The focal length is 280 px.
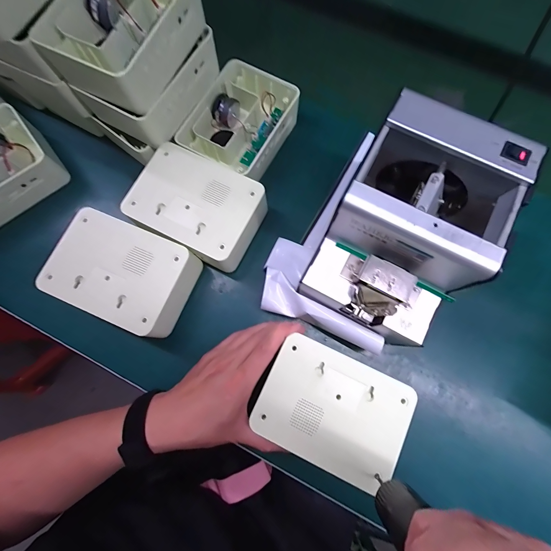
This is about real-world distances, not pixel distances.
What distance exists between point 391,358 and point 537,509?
0.21 metres

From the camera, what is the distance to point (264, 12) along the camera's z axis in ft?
1.89

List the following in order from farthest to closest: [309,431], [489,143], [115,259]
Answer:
[115,259], [309,431], [489,143]

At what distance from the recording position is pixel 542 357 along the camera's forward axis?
32.4 cm

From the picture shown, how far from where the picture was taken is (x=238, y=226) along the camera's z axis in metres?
0.31

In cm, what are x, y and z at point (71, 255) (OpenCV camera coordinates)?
(-22.2, -2.2, 30.8)

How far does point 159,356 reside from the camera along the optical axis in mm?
324

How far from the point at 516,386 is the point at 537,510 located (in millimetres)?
124

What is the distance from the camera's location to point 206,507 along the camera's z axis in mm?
356

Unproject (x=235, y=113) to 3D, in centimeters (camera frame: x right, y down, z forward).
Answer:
(-5.4, -21.7, 37.9)

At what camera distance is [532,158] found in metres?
0.22

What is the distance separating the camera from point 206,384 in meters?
0.27

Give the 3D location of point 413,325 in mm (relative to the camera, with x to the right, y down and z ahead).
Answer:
(127, 46, 260)

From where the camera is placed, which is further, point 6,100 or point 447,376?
point 6,100

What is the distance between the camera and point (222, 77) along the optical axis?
366 millimetres

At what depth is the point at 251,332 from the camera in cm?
31.1

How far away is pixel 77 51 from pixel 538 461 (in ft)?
2.13

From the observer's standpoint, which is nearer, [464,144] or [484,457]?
[464,144]

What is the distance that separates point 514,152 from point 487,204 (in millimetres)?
46

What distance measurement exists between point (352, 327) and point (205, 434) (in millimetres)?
173

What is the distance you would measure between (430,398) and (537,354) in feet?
0.44

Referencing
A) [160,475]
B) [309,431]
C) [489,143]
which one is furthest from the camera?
[160,475]
